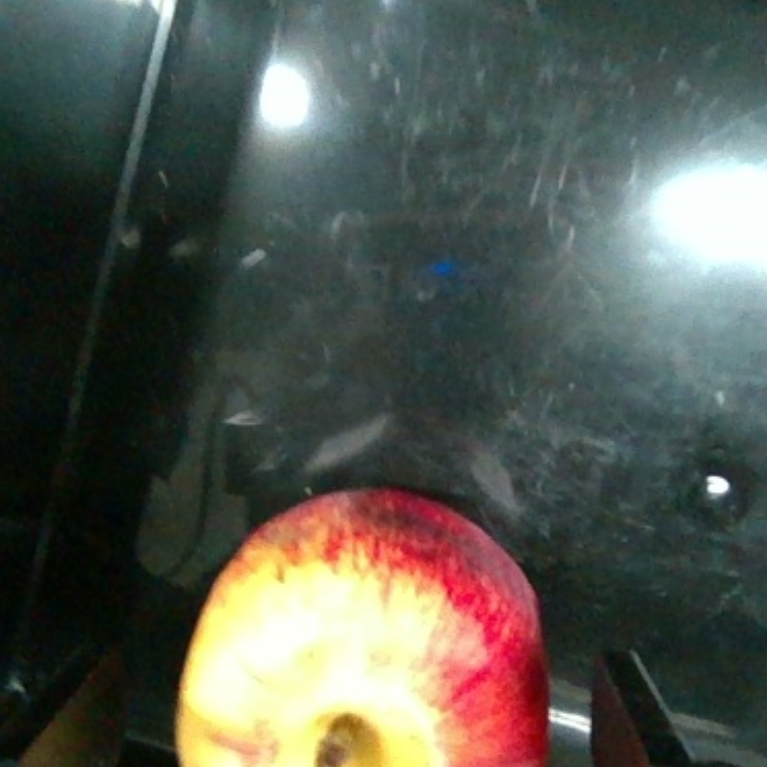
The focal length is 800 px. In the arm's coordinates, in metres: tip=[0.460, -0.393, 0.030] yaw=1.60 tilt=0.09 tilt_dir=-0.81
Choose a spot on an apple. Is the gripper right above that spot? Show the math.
Apple: at (363, 695)
Going straight down, the gripper lands at: (358, 706)
Offset right in the image ≈ 0.006 m
Offset up in the image ≈ 0.021 m
Image right, in the arm's axes = (cos(yaw), sin(yaw)) = (cos(1.60), sin(1.60)) = (-0.029, 1.000)
Image up, in the arm's axes = (-sin(yaw), cos(yaw)) = (-1.000, -0.029)
Move = offset right × image right + offset up × image up = 0.006 × (-0.029, 1.000) + 0.021 × (-1.000, -0.029) = (-0.021, 0.005) m
New position = tip + move = (0.460, -0.393) + (-0.021, 0.005) = (0.439, -0.388) m
Length of the move = √((-0.021)² + 0.005²) = 0.022 m
Lined up (within 0.02 m)? 0.022 ≥ 0.02, so no
